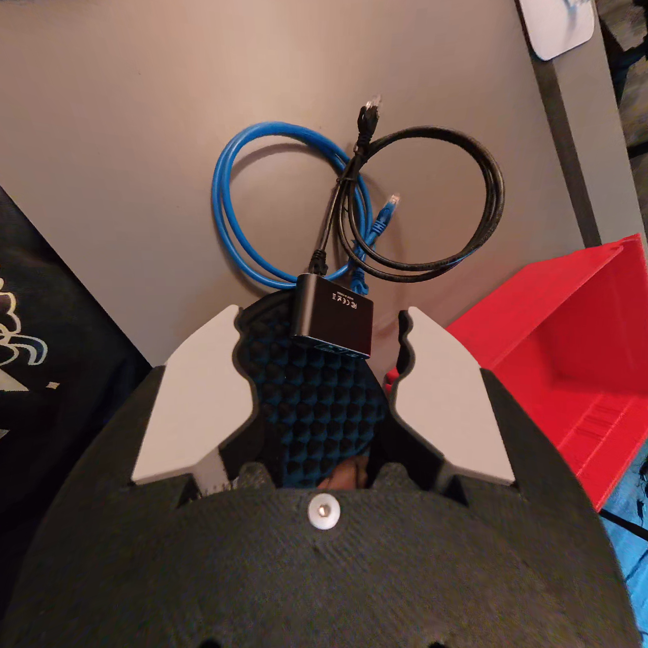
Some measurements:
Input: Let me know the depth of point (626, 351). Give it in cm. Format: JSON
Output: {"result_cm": 32.6}
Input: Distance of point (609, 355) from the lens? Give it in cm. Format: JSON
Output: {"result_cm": 34.2}
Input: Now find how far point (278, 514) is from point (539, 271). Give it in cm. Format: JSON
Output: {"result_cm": 39.0}
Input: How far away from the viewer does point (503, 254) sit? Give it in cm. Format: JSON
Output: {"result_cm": 34.9}
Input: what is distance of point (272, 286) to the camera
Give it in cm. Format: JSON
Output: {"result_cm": 22.1}
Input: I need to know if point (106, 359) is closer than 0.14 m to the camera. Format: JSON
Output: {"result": false}
